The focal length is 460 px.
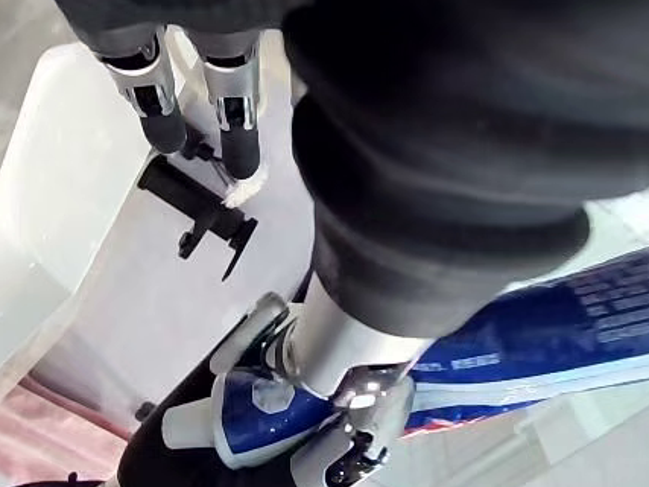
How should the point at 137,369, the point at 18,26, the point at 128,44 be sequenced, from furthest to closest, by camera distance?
1. the point at 137,369
2. the point at 18,26
3. the point at 128,44

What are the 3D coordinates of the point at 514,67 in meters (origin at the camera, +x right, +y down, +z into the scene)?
(0.021, -0.019, 0.051)

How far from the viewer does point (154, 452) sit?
13.6 cm

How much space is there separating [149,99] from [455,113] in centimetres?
10.3

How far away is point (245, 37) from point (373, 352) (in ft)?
0.272

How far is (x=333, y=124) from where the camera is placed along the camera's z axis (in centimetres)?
6.3

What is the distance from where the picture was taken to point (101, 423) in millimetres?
839

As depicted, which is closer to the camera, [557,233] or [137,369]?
[557,233]

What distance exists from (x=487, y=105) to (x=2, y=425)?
1065 millimetres

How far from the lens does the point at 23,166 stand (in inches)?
20.72

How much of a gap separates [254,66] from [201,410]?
10.6 cm

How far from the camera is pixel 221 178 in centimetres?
63.7

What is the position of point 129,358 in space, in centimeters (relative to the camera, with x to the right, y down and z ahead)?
(-35.6, 21.1, 82.9)

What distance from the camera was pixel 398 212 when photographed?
0.066 meters

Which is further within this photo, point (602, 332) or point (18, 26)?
point (18, 26)

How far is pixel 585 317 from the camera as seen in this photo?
0.127 metres

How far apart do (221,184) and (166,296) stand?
249 mm

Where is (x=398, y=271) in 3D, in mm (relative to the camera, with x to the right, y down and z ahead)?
(12, 4, 73)

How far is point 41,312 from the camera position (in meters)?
0.588

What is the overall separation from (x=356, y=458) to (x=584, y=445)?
98.6 cm

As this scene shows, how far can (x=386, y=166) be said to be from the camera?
62mm

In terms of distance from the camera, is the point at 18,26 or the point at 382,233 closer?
the point at 382,233

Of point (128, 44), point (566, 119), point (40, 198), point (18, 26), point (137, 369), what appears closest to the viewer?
point (566, 119)
